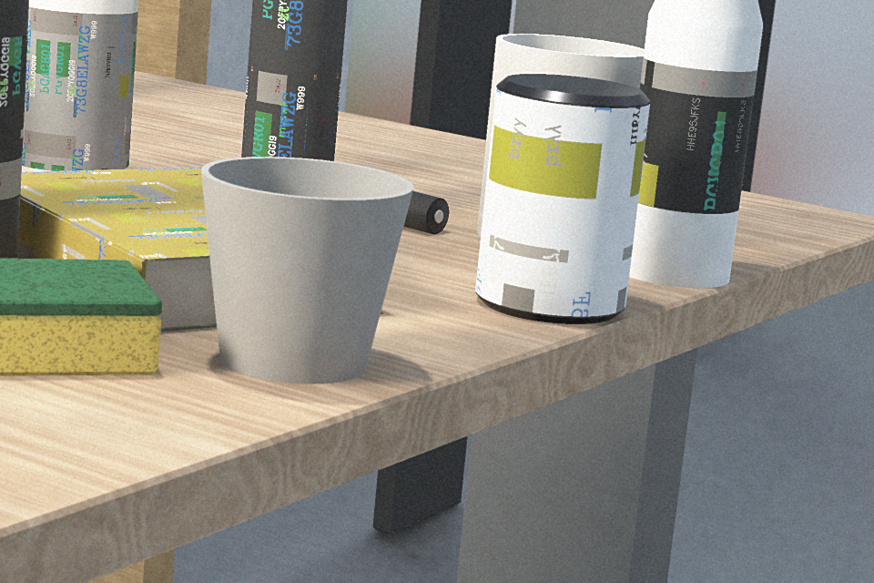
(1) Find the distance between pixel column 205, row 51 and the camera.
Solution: about 95.7 inches
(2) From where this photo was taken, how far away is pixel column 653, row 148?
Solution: about 41.3 inches
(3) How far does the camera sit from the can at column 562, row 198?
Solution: about 36.9 inches
